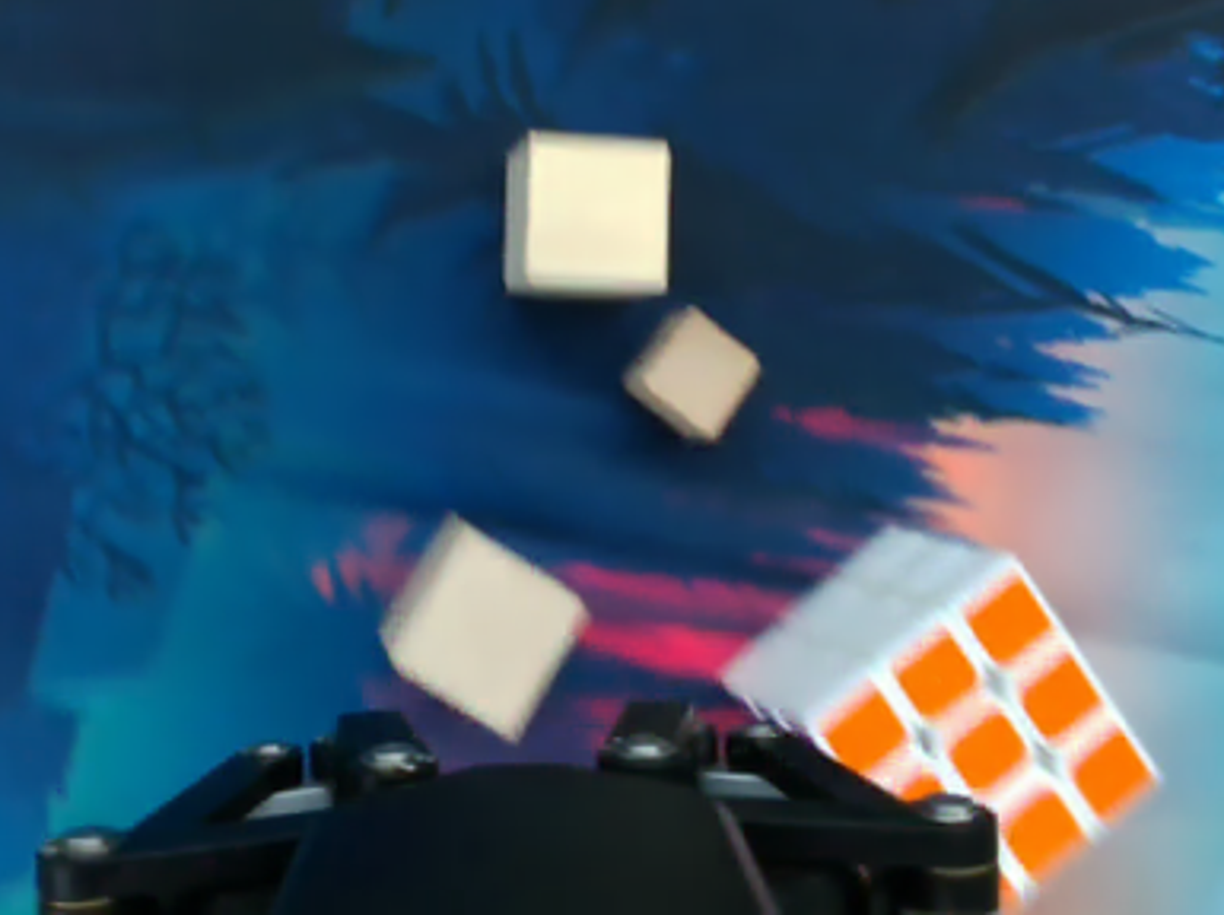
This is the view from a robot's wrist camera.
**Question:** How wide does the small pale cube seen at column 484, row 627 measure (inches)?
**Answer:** Roughly 1.4 inches.

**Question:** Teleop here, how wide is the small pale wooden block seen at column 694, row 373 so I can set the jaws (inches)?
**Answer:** 0.9 inches wide.

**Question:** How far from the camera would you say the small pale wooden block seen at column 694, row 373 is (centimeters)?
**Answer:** Roughly 31.6 centimeters.

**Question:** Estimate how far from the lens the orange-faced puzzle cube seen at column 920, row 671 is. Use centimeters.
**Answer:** That's 28.5 centimeters.

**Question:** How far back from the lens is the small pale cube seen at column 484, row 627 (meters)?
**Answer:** It's 0.296 meters away.

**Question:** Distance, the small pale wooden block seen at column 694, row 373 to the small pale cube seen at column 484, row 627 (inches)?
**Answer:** Just about 2.8 inches.

